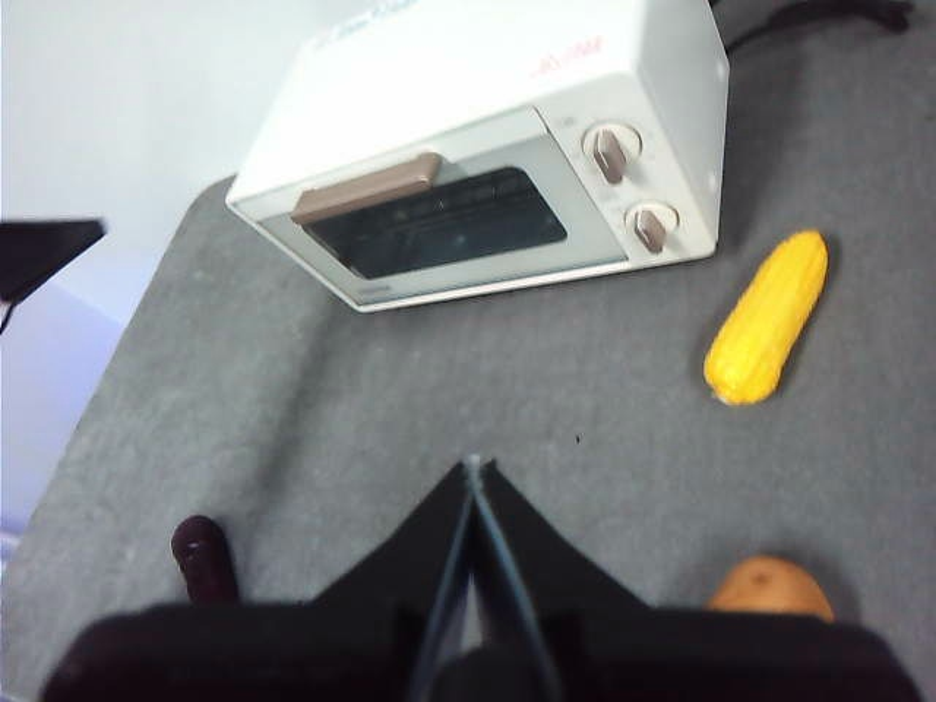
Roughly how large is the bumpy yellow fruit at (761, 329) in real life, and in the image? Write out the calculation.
Real size ≈ 13.2 cm
Endpoints: (726, 402), (811, 231)
Apparent size = √((811 - 726)² + (402 - 231)²) = 191 px
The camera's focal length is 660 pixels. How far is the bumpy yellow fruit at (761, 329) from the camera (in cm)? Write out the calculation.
Depth = focal length · real size / apparent size = 660 · 13.2 / 191 = 45.6 cm
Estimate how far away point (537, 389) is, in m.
0.54
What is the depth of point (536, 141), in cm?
42.2
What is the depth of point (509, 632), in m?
0.10
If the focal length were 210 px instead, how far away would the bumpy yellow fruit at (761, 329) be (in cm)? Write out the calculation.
Depth = focal length · real size / apparent size = 210 · 13.2 / 191 = 14.5 cm
